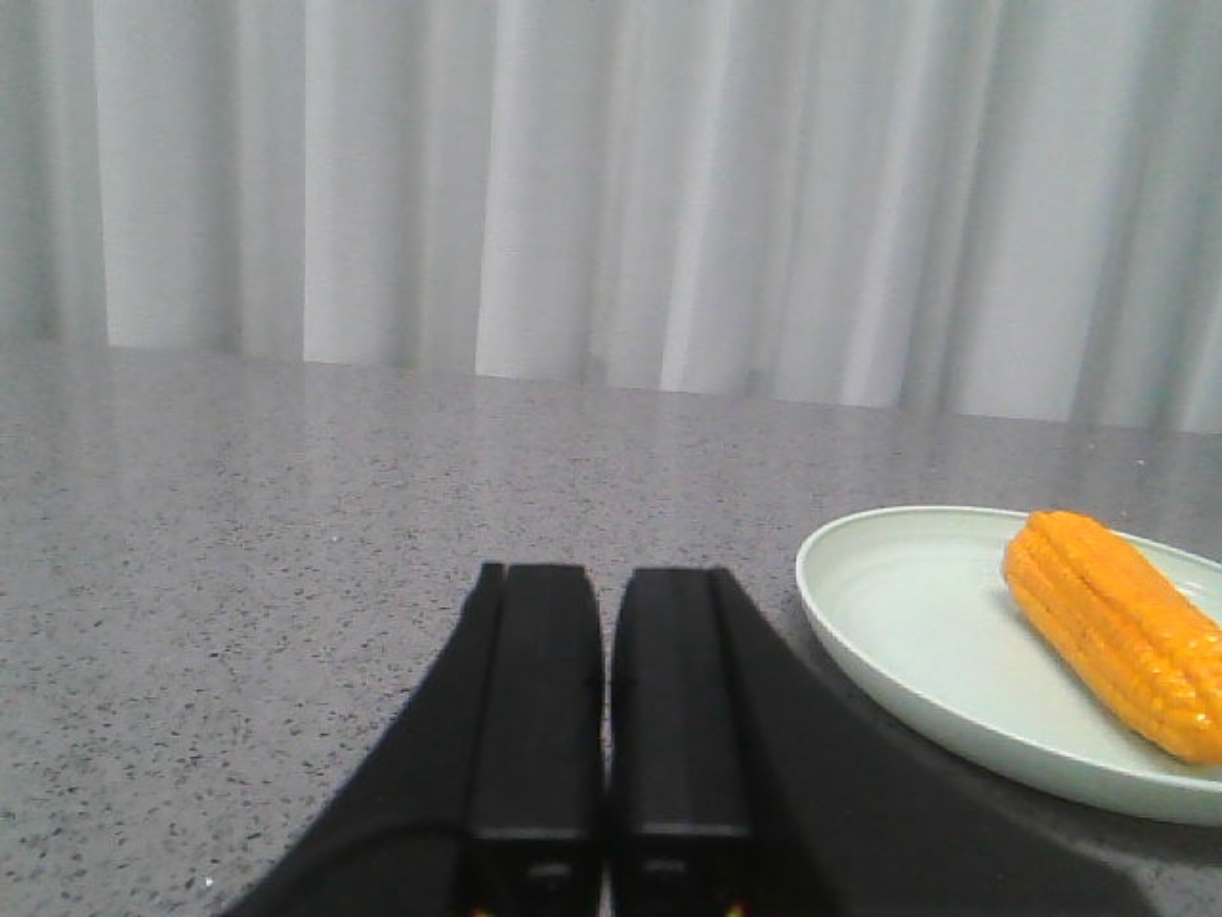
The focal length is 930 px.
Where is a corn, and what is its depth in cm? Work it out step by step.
Pixel: (1142, 648)
Endpoints: (1085, 681), (1173, 588)
Size in pixels = sqrt((1173 - 1085)^2 + (681 - 588)^2) = 128 px
Physical size: about 4.4 cm
Distance from the camera = focal length * physical size / size in pixels = 930 * 4.4 / 128 = 32.0 cm
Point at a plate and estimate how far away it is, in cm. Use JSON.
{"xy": [913, 612], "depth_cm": 37.5}
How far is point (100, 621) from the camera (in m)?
0.335
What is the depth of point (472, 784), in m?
0.075
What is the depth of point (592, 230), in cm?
72.0
